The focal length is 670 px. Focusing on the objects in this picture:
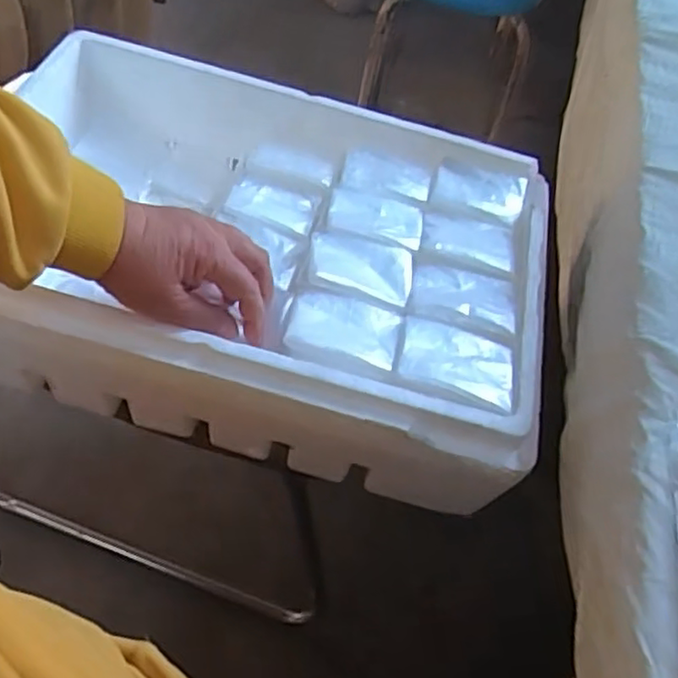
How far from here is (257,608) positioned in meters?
0.870

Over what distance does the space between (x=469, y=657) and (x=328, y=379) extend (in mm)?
589

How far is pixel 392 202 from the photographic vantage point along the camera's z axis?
1.945ft

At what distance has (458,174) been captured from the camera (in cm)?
61.0

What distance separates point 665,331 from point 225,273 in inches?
11.43

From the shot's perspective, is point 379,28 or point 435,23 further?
point 435,23

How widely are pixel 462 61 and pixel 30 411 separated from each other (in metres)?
1.190

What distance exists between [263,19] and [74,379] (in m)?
1.416

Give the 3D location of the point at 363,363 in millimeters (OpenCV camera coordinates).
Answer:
(17, 17, 466)

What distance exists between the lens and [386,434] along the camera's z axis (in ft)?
1.507

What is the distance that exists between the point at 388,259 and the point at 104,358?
0.762 ft

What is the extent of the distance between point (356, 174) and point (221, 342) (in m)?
0.233

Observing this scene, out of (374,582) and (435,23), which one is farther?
(435,23)

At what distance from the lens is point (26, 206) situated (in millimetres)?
366

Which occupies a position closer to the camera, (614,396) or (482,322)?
(614,396)

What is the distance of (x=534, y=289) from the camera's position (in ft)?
1.749

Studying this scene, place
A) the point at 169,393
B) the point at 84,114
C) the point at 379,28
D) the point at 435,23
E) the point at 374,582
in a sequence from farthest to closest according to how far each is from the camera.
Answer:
the point at 435,23
the point at 379,28
the point at 374,582
the point at 84,114
the point at 169,393

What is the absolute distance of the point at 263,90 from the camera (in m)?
0.627

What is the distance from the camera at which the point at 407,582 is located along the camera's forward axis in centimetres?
91.9

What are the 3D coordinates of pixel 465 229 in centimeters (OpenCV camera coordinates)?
(11.0, -9.5, 58.3)

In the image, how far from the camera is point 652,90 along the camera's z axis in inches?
23.21

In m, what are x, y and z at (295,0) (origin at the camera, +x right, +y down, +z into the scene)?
(-0.106, -0.822, 1.625)

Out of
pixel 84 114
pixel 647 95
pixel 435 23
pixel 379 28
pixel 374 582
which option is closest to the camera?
pixel 647 95
